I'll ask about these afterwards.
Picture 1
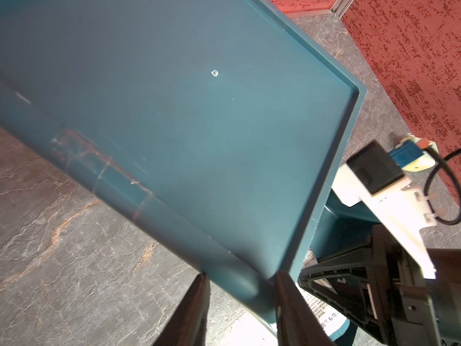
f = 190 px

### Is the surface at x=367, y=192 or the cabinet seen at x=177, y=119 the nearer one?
The cabinet seen at x=177, y=119

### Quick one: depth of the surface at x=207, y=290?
Approximately 9.3 cm

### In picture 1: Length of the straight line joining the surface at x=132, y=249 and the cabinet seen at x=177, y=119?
Approximately 24.2 cm

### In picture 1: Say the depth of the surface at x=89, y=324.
Approximately 25.0 cm

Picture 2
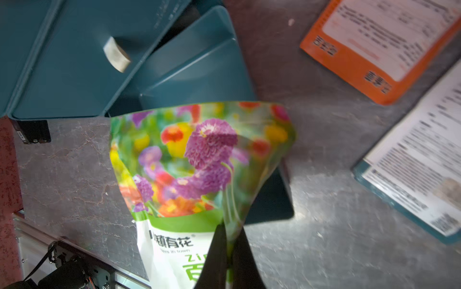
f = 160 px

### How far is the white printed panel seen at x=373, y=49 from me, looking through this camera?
Approximately 16.5 cm

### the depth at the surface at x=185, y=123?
Approximately 8.5 cm

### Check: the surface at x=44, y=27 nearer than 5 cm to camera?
No

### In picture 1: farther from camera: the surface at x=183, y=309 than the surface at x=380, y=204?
No

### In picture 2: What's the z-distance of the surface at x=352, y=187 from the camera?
Approximately 19.1 cm

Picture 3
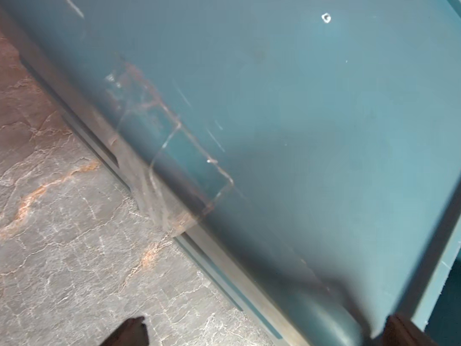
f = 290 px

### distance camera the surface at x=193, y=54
Approximately 10.1 cm

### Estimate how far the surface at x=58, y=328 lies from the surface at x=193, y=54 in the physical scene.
Approximately 26.7 cm

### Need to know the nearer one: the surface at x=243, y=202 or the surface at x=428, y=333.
The surface at x=243, y=202

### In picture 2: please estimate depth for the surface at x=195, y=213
Approximately 8.8 cm

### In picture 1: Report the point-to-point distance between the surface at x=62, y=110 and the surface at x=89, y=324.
Approximately 27.3 cm

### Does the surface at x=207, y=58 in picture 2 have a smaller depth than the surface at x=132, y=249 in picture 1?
Yes

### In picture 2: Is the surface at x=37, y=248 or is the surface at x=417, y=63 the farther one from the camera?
The surface at x=37, y=248

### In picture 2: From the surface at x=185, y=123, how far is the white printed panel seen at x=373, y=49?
Approximately 20.6 cm

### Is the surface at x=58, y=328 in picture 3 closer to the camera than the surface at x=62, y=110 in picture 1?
No

